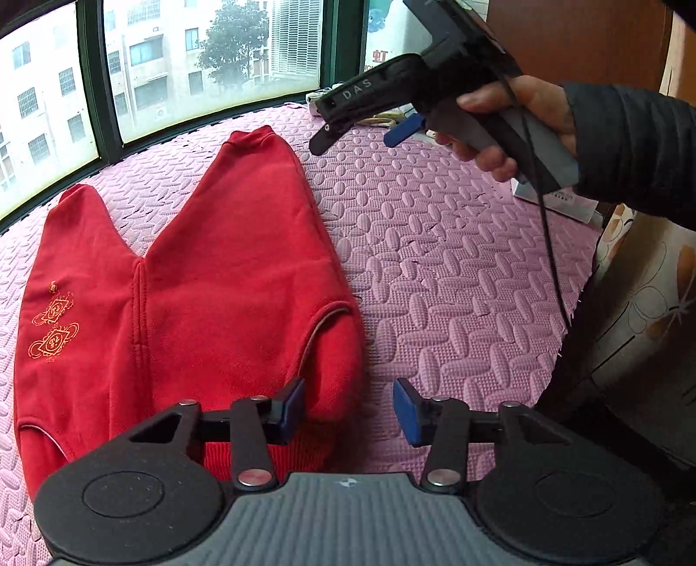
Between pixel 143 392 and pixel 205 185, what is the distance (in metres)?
0.26

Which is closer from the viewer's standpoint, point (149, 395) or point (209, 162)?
point (149, 395)

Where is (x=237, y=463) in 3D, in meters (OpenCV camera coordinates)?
(-0.026, 0.036, 0.065)

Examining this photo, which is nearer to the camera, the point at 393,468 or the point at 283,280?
the point at 393,468

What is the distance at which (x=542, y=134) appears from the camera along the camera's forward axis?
167mm

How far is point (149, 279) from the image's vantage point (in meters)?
0.22

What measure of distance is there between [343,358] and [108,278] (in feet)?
0.74

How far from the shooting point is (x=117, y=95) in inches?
16.31

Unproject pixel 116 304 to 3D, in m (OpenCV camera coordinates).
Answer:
(-0.184, -0.002, 0.207)

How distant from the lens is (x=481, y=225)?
0.33 meters

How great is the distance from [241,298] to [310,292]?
5.0 cm

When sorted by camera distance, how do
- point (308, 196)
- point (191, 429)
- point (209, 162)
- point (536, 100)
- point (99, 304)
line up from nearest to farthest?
point (191, 429) < point (536, 100) < point (99, 304) < point (308, 196) < point (209, 162)

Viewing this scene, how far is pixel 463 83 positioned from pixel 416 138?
0.37 m

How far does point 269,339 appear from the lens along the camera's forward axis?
0.20m

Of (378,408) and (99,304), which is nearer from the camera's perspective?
(378,408)

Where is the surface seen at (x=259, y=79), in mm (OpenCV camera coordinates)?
(-225, -560, 633)

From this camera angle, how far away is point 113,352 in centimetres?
17.0

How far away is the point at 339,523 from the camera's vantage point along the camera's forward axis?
0.157 ft

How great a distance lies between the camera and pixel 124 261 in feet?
0.78

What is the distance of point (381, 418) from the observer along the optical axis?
7.07 inches

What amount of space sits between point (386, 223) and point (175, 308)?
0.21m

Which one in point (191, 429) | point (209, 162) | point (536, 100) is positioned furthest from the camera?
point (209, 162)

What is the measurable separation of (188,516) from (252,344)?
0.490 ft
